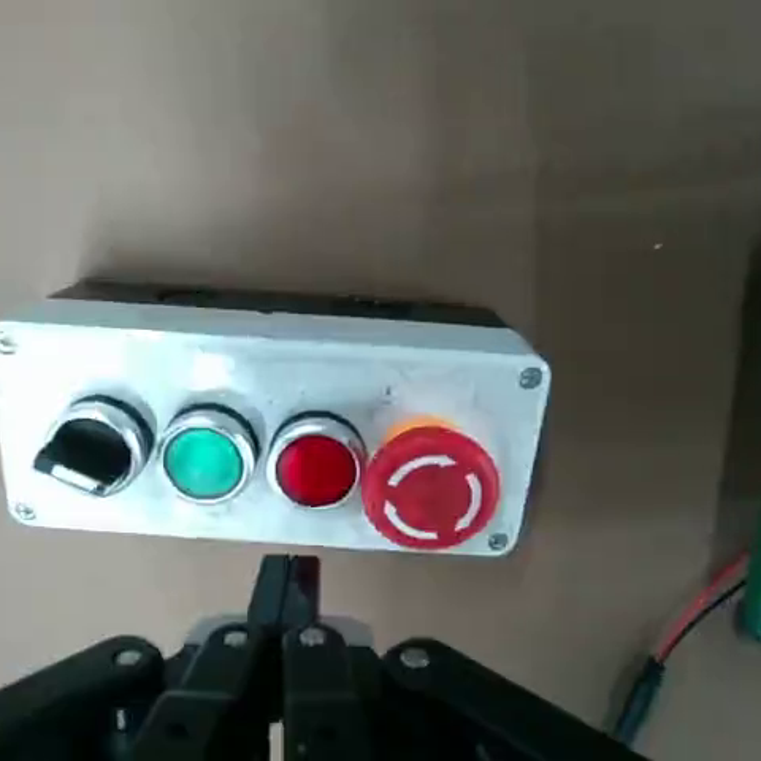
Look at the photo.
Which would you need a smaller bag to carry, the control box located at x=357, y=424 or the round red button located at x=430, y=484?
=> the round red button
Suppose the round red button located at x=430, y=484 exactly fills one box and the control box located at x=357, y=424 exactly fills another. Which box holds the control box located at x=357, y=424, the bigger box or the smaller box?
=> the bigger box
